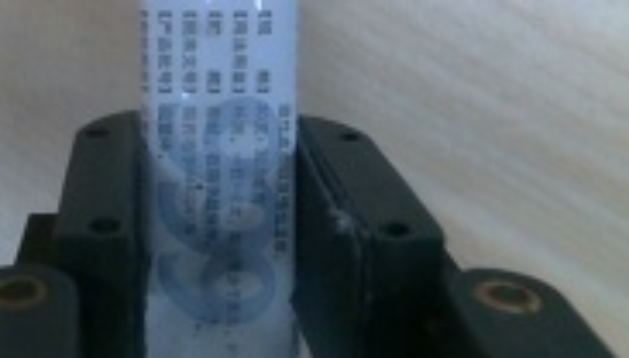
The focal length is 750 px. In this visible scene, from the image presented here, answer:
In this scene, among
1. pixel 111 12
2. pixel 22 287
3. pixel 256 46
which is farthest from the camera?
pixel 111 12

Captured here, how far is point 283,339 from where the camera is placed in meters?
0.099

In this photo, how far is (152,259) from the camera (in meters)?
0.094

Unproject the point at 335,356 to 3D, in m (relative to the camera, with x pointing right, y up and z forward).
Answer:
(0.002, -0.020, 0.087)

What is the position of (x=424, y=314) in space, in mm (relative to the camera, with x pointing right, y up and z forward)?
(10, -14, 81)

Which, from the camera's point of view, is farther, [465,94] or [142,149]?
[465,94]

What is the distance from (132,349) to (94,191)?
0.018m

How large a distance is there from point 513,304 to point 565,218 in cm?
6.7

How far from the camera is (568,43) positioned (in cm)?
13.0

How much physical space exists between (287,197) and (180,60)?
0.022 metres

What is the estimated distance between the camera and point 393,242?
0.078 m

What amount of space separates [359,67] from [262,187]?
0.134ft

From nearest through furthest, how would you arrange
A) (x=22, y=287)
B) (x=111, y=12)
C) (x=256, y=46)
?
(x=22, y=287), (x=256, y=46), (x=111, y=12)

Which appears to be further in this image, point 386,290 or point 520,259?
point 520,259

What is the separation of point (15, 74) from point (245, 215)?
56 millimetres

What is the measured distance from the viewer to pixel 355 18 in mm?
125

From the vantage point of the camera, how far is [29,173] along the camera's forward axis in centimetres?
12.8

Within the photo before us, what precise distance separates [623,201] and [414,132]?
0.037m

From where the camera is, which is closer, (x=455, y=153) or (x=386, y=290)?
(x=386, y=290)

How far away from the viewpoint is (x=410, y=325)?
0.265 ft

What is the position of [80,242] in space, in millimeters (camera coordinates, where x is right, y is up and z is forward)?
(-24, -7, 73)

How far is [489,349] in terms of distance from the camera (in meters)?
0.070

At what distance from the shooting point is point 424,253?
0.079 m
